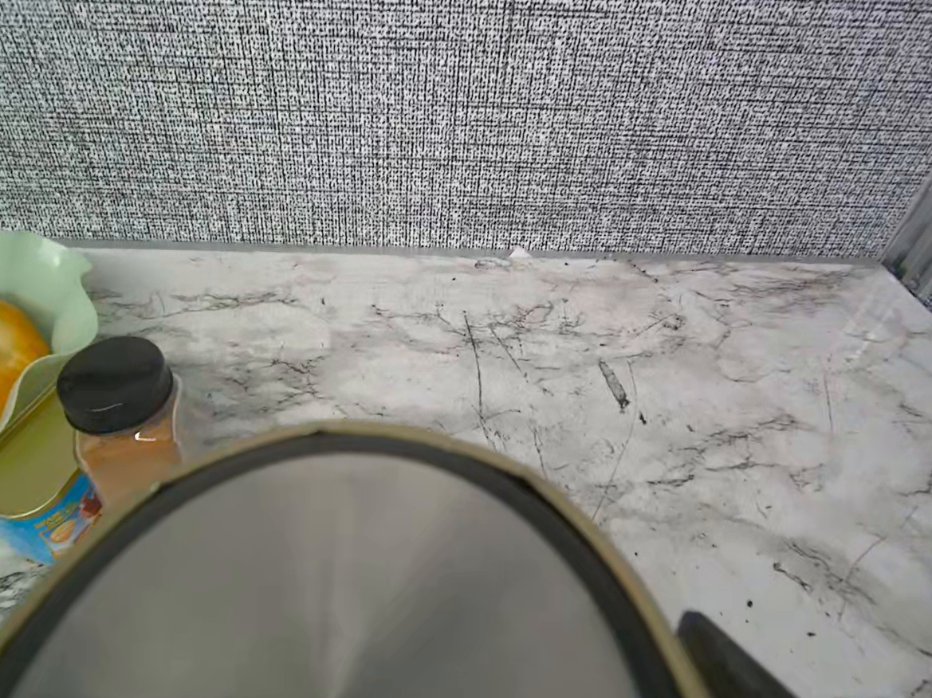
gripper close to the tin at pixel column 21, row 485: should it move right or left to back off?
Right
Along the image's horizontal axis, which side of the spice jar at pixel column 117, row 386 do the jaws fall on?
Right
